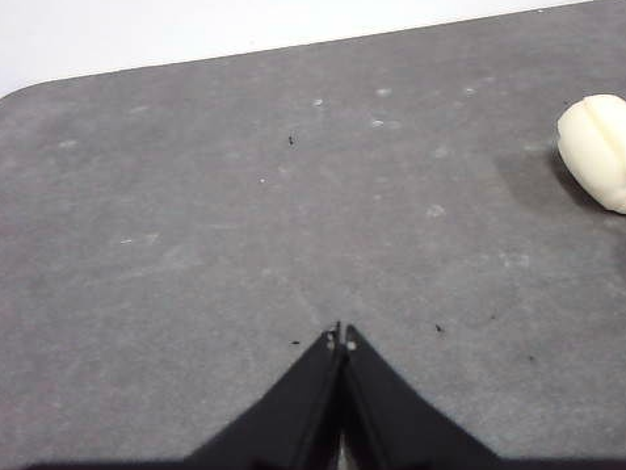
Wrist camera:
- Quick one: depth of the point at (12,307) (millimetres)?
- 364 mm
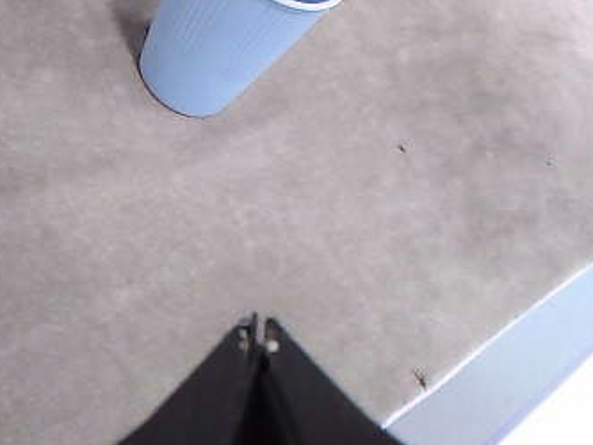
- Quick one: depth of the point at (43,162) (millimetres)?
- 381 mm
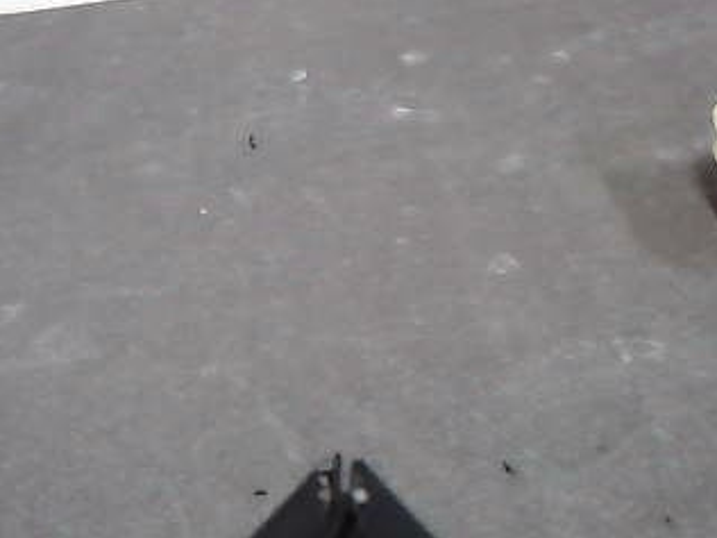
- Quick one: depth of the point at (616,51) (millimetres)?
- 551 mm
